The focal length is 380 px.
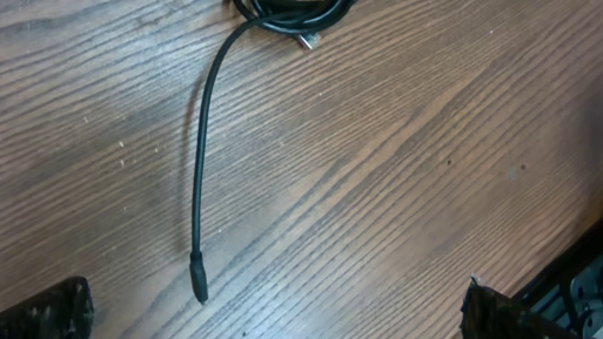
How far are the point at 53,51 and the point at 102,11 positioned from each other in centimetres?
3.4

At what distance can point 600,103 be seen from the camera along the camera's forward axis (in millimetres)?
369

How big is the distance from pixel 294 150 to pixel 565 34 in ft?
0.886

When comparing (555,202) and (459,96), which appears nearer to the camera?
(459,96)

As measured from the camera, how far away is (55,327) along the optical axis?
0.078 metres

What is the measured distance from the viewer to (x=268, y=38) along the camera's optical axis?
240 millimetres

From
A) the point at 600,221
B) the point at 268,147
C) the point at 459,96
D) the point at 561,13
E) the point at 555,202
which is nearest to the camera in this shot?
the point at 268,147

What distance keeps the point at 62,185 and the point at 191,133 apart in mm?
77

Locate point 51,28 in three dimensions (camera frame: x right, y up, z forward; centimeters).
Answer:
(-13.3, 7.5, 19.4)

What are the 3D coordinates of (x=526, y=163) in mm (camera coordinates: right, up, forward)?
(196, 5, 342)

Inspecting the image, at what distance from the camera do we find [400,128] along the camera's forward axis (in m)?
0.287

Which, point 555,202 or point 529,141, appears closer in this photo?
point 529,141

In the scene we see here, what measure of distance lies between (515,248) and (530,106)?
126 millimetres

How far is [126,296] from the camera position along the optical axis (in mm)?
227

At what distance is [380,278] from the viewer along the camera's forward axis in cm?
29.8

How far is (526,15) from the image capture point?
0.319 meters

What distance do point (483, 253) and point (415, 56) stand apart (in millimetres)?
180

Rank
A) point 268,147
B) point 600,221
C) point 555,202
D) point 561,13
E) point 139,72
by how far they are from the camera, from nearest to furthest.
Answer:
point 139,72, point 268,147, point 561,13, point 555,202, point 600,221

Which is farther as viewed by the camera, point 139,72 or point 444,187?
point 444,187

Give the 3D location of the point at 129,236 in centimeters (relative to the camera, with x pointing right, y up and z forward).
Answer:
(-10.3, -4.0, 22.3)

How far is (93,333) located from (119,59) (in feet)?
0.535

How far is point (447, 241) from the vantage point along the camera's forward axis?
0.319 metres

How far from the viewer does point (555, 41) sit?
33.6 centimetres
